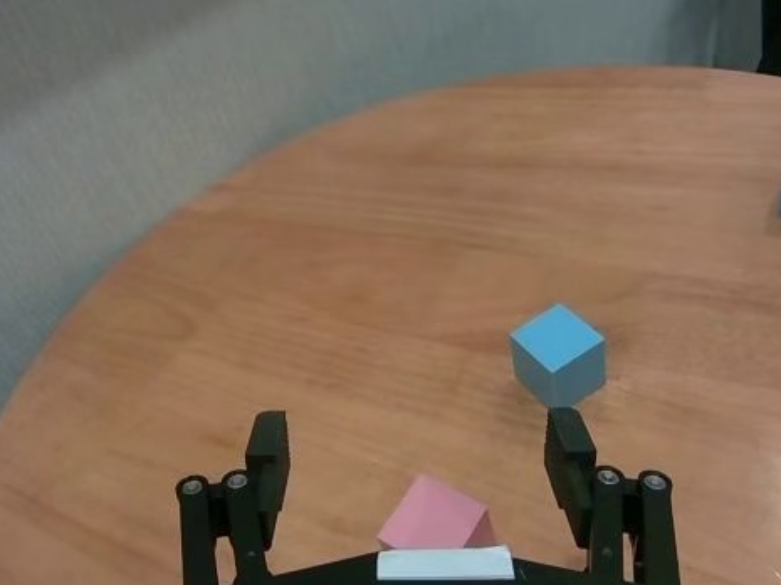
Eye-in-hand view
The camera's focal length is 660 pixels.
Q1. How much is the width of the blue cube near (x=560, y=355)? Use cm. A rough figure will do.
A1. ~4 cm

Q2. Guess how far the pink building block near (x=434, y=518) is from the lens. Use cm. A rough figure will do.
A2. ~24 cm

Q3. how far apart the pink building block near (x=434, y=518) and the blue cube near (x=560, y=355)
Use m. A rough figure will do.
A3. ~0.09 m

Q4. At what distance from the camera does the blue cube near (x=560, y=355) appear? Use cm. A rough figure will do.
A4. ~28 cm

